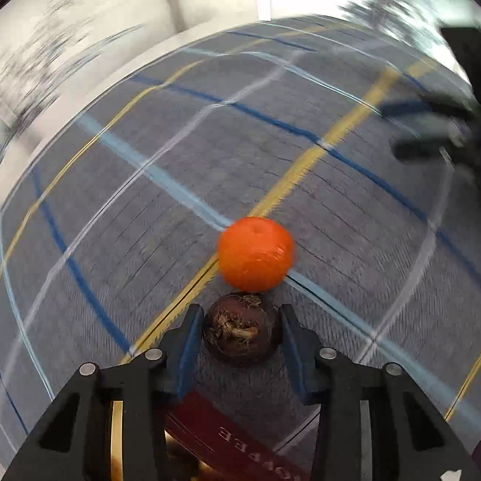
(1) How wide do my fingers need to spread to hold the orange near <256, 253> in m? A rough figure will do.
Solution: 0.04 m
(2) Checking: how far is the dark brown round fruit near <243, 334> from the orange near <256, 253> in m? A rough figure will do.
Solution: 0.04 m
(3) Please tell me the depth of the orange near <256, 253> as seen from the camera. Measure in m. A rough figure will do.
Solution: 0.11 m
